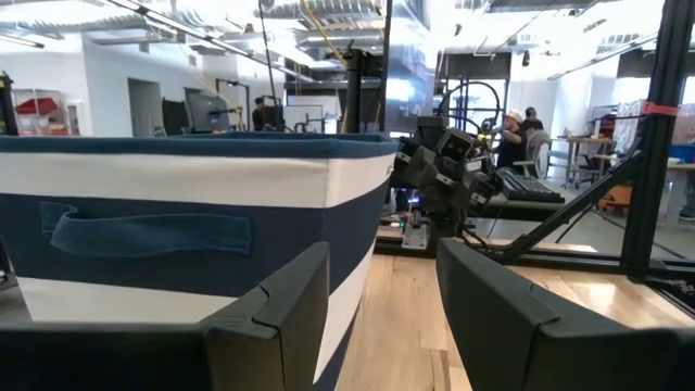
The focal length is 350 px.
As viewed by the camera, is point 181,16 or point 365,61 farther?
point 181,16

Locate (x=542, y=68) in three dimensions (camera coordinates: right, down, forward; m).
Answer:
(2.957, -2.011, 5.369)

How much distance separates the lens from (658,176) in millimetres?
629

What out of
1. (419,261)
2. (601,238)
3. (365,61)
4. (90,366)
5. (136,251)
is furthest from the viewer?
(601,238)

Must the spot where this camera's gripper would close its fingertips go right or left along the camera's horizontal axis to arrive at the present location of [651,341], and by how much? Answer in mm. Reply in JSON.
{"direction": "right", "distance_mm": 24}

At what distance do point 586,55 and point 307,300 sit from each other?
6.604 m

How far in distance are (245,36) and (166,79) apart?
1.436 metres

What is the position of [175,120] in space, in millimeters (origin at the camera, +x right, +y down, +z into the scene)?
(-2332, -1060, 4660)

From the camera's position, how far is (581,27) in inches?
200.71

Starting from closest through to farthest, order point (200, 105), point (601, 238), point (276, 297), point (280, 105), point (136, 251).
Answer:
point (276, 297)
point (136, 251)
point (601, 238)
point (200, 105)
point (280, 105)

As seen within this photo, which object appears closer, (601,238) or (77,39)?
(601,238)

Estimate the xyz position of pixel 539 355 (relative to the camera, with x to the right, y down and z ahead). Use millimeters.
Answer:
(32, 26, 58)

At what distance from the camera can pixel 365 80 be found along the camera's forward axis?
131.3 centimetres

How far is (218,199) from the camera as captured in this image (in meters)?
0.209

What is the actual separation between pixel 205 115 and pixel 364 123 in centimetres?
381.3

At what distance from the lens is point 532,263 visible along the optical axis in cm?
72.5

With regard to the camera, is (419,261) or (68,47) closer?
(419,261)

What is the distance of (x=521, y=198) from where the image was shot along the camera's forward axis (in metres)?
1.113

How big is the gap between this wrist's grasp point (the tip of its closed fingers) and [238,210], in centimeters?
12.7

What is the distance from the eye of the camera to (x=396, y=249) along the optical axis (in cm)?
76.4

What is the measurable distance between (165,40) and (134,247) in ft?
20.258

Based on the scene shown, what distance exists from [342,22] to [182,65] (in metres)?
2.630

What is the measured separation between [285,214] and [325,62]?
5664mm

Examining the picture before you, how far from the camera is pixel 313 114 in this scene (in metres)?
5.242

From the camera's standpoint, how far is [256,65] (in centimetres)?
566.1

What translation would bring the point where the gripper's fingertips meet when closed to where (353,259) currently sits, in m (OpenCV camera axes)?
(-0.008, 0.027, 0.164)

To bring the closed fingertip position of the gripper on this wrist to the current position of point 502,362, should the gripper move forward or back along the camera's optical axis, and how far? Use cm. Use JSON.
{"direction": "back", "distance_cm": 4.0}
